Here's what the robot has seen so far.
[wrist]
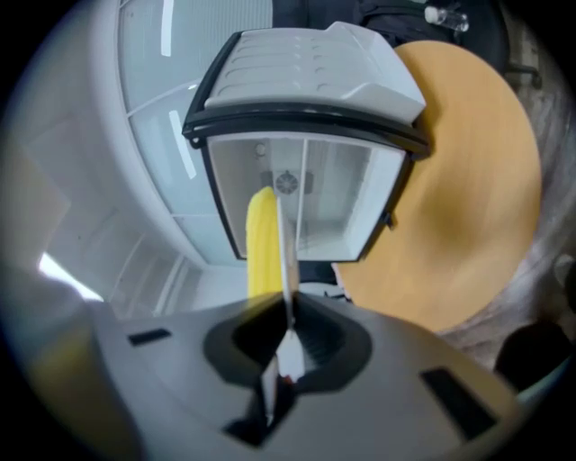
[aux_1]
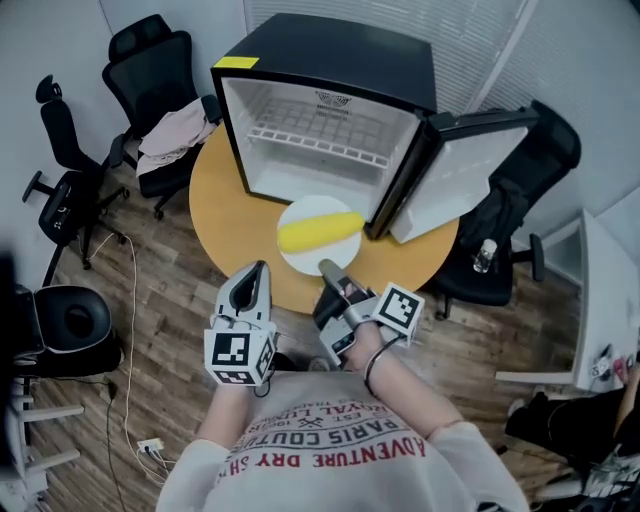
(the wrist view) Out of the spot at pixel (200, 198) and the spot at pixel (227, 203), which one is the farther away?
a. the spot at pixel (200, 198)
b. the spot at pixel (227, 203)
a.
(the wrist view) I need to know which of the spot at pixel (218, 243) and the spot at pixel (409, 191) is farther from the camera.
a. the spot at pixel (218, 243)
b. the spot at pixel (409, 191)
a.
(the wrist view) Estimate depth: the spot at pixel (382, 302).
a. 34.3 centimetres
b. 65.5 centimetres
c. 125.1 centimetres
a.
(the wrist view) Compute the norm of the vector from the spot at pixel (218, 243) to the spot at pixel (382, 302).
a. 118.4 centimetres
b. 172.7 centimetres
b.
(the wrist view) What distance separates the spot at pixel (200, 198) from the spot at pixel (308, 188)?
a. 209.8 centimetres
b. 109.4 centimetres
b.
